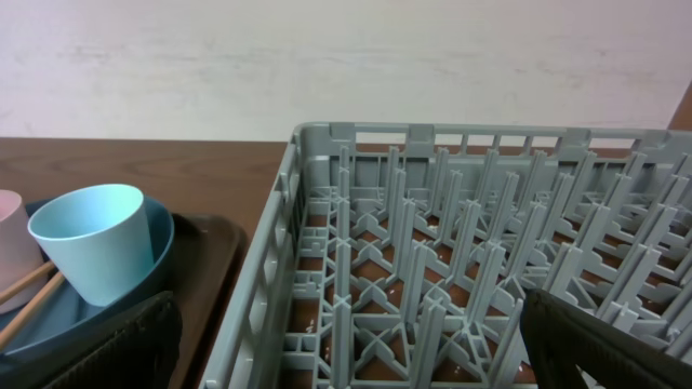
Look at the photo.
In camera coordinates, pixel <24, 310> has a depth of 26.8 cm.
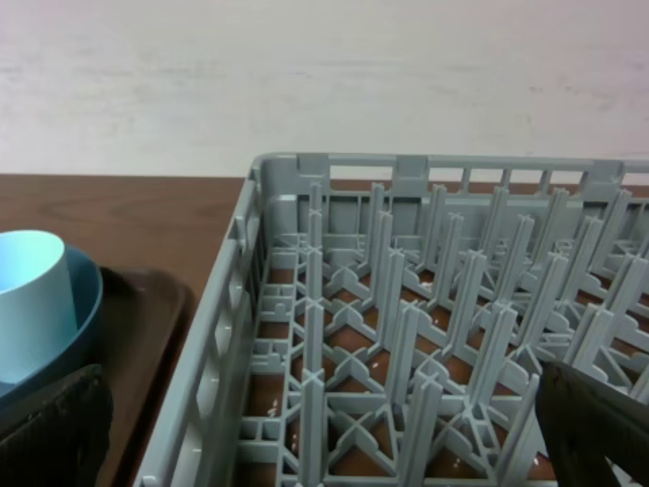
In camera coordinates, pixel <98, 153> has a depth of 59.2 cm.
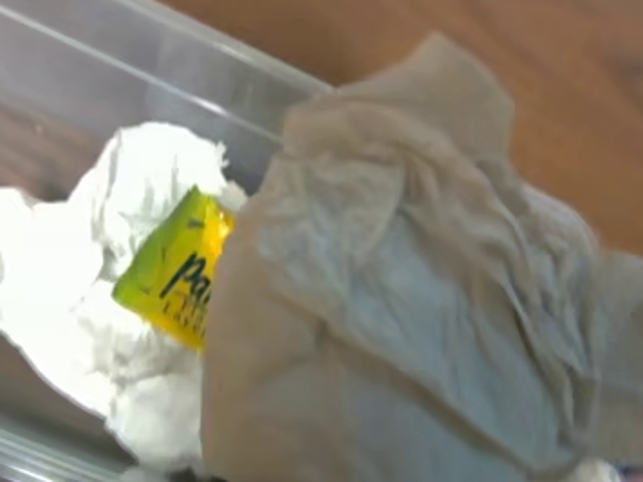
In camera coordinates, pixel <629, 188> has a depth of 34.1 cm.
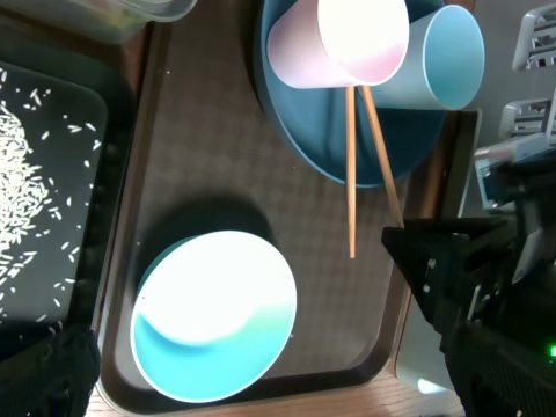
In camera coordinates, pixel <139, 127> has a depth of 24.7 cm.
